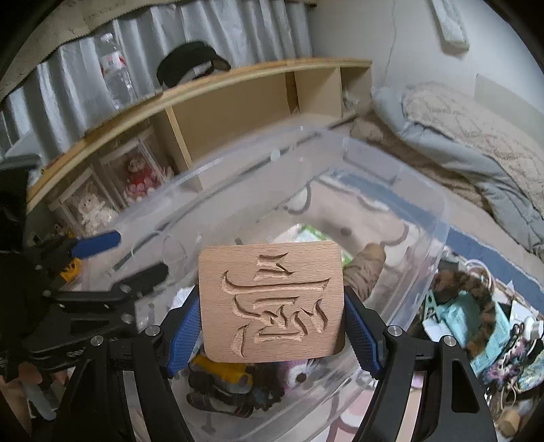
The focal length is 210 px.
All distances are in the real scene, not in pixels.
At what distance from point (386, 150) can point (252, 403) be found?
0.758 metres

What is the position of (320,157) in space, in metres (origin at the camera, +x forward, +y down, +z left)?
(0.312, -0.121, -0.073)

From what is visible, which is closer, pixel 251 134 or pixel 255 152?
pixel 255 152

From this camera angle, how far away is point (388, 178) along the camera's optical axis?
0.253 metres

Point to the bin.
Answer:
[425,217]

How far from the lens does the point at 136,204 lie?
198 mm

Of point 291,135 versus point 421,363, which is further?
point 291,135

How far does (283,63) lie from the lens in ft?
1.524

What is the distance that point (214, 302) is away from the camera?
0.097 metres

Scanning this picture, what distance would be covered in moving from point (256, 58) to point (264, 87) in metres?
0.157

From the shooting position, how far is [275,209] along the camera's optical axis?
1.485 feet

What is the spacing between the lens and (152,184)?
0.484m

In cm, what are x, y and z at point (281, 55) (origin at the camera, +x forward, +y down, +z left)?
(70.9, -82.2, -3.4)

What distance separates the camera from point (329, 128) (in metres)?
0.768

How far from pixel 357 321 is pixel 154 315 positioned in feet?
1.136

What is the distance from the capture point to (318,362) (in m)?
0.252

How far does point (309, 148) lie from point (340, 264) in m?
0.257

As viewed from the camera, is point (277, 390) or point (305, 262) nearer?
point (305, 262)

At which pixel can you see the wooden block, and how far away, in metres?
[272, 303], 0.099 metres
